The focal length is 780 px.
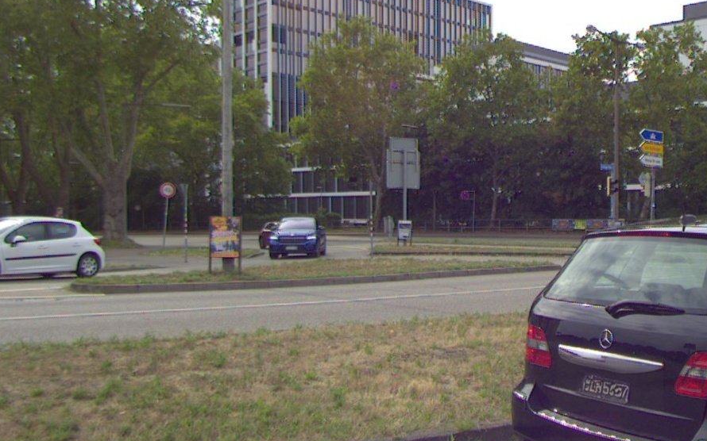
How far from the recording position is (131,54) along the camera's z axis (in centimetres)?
4602

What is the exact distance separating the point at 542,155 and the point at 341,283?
40270 mm

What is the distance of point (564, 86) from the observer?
5064 centimetres

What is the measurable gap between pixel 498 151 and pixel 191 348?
54.6m

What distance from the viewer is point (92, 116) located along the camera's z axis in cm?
4913

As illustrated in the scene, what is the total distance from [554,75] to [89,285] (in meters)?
39.3

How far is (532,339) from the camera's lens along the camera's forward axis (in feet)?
13.9

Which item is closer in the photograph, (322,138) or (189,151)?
(322,138)

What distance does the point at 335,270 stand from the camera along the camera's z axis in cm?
1779

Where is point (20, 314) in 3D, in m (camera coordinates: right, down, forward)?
(-4.06, 1.13, 10.72)

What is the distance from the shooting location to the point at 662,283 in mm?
4889

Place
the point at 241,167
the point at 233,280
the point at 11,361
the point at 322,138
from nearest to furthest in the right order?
the point at 11,361 → the point at 233,280 → the point at 322,138 → the point at 241,167

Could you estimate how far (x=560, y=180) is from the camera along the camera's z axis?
168 ft

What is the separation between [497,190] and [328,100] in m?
15.7

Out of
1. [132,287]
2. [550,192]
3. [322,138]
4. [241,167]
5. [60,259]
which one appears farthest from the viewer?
[241,167]

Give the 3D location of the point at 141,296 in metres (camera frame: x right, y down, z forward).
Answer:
(-3.29, 1.16, 13.34)

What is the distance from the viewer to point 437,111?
5678 cm

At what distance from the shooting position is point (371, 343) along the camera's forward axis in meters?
7.54

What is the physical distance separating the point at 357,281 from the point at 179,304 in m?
5.10

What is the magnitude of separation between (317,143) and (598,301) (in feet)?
207

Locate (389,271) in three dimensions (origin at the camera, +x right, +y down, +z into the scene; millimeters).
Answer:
(896, 1150, 18466)

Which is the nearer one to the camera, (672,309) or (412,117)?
(672,309)

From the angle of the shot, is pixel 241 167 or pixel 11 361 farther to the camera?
pixel 241 167
